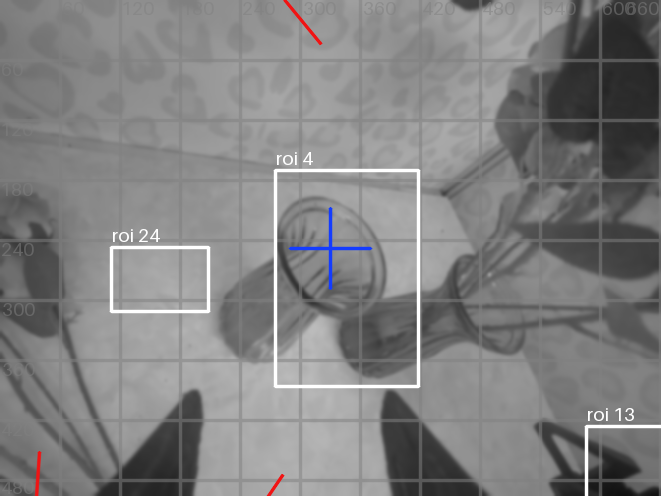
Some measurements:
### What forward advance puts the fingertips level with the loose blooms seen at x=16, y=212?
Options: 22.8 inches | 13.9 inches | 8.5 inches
8.5 inches

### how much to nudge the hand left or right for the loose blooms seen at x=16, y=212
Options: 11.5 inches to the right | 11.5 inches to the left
11.5 inches to the left

